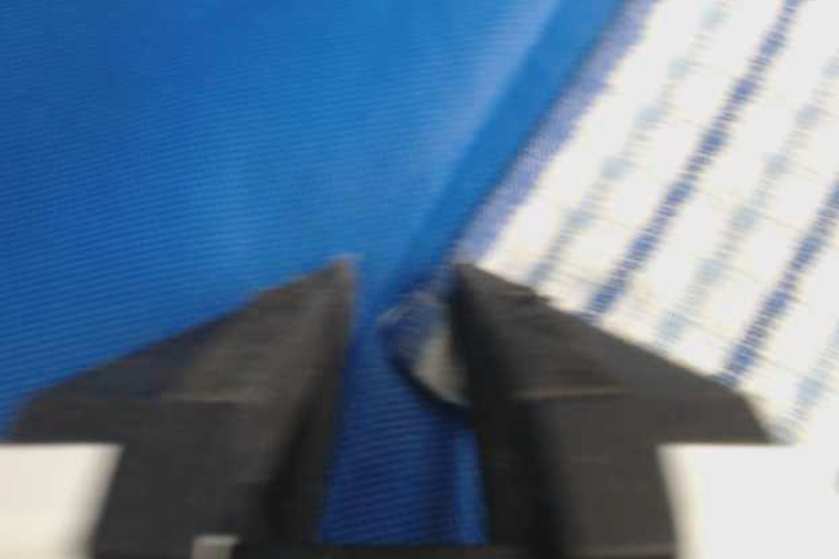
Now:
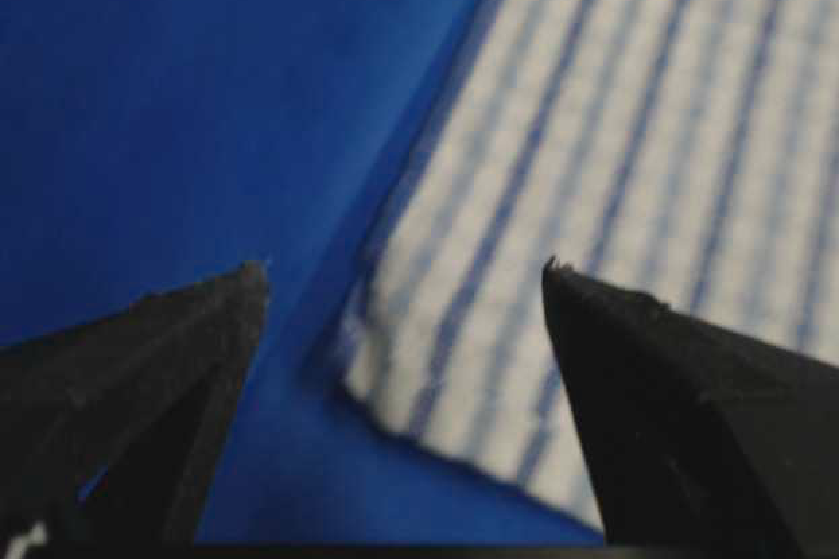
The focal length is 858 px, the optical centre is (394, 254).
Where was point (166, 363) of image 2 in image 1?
on the gripper
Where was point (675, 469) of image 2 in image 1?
on the gripper
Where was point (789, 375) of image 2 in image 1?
on the gripper
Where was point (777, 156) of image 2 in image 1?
out of view
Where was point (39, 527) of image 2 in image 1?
on the gripper
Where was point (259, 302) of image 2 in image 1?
on the gripper
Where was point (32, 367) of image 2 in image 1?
on the gripper
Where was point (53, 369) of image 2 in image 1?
on the gripper
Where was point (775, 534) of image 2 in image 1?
on the gripper
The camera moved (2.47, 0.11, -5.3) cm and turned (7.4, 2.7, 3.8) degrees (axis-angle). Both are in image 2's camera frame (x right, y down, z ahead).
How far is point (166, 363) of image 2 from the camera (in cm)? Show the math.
Match in image 1: it moves with the camera, so can't triangulate
Depth ≈ 11.6 cm
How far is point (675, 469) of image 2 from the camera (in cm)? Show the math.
Match in image 1: it moves with the camera, so can't triangulate
Depth ≈ 12.8 cm
